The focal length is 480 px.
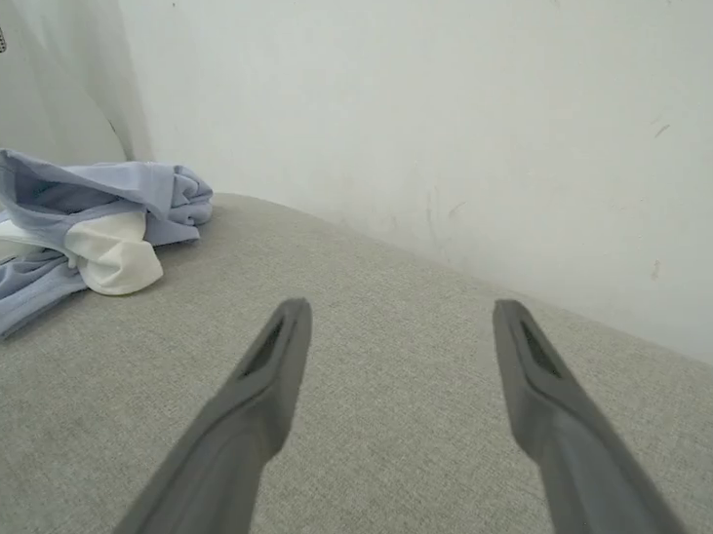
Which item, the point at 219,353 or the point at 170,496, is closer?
the point at 170,496

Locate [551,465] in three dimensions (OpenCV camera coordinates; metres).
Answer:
(0.030, 0.031, 0.073)

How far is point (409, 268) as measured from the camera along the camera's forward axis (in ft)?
1.377

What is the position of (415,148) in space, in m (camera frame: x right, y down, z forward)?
(0.070, -0.142, 0.569)

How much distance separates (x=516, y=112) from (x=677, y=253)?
20.0cm

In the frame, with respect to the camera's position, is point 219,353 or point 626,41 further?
point 626,41

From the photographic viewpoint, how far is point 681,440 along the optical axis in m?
0.233

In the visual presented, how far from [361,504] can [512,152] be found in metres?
0.386

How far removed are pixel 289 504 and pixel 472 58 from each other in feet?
1.421

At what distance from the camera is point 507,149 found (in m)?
0.484

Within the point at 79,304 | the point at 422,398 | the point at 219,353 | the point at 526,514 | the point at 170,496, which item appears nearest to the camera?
the point at 170,496

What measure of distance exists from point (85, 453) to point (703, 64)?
18.60 inches

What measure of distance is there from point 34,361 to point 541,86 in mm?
448

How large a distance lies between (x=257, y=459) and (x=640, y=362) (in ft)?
0.985

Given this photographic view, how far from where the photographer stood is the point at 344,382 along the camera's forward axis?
271 mm

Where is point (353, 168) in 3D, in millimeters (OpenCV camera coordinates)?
(-4, -134, 654)

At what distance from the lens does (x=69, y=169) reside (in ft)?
1.206

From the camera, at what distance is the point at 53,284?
1.169 ft

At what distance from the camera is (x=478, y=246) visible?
0.559 metres

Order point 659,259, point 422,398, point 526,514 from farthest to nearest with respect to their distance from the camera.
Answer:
point 659,259 → point 422,398 → point 526,514

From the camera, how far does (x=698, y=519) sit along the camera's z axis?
0.629 feet

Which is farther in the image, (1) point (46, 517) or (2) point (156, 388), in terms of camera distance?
(2) point (156, 388)

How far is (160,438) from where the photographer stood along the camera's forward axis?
0.790 feet
